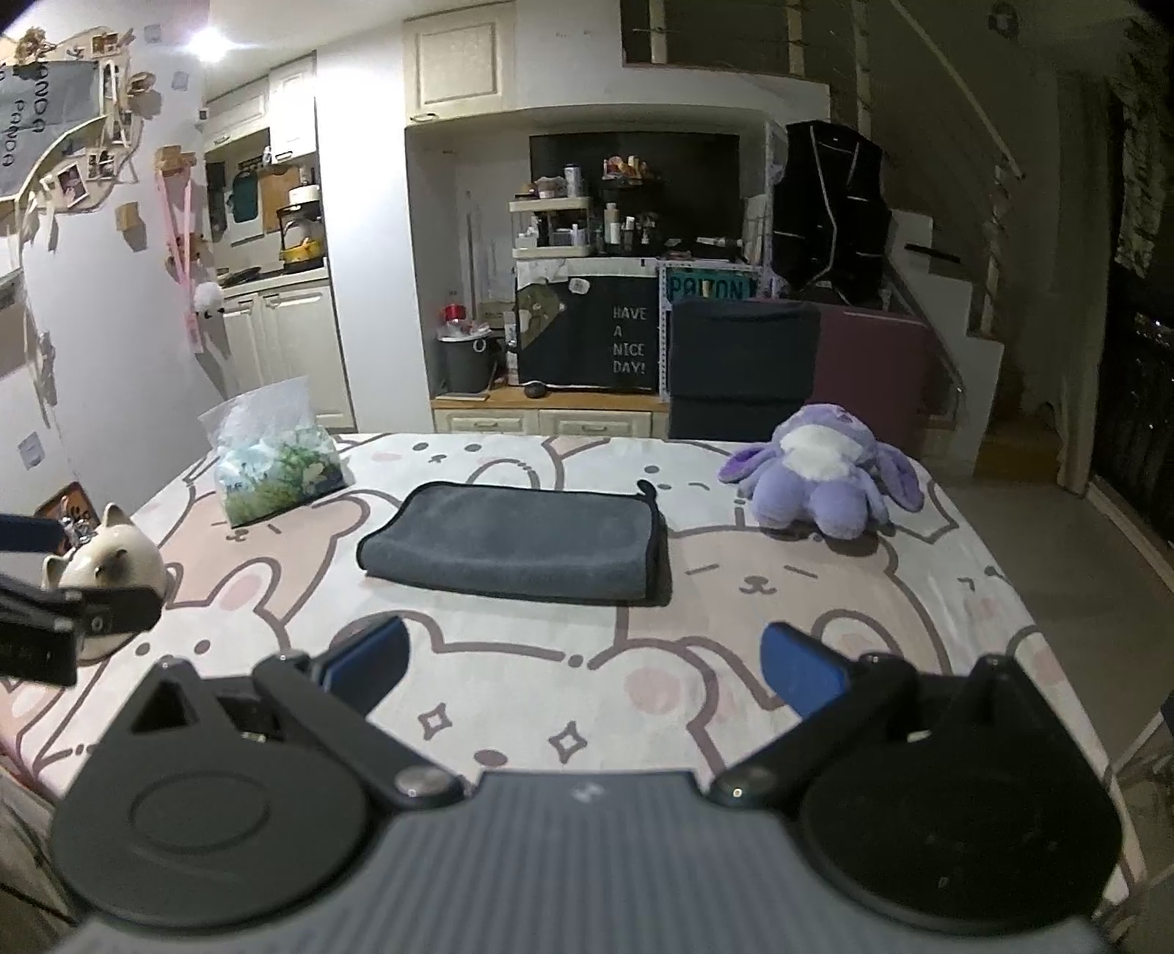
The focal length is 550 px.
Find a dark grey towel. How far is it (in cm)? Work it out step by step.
Position in the image: (462, 538)
Edge pixels: (359, 543), (660, 541)
Size in the image = sqrt((660 - 359)**2 + (543 - 541)**2) = 301 px
Physical size ~ 29.8 cm
Distance = focal length * physical size / size in the image = 550 * 29.8 / 301 = 54.5 cm
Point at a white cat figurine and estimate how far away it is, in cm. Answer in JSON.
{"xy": [119, 555], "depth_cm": 41.3}
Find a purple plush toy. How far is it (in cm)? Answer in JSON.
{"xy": [821, 465], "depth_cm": 56.1}
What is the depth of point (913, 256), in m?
1.714
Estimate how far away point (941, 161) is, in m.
1.518
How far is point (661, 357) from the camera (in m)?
2.190
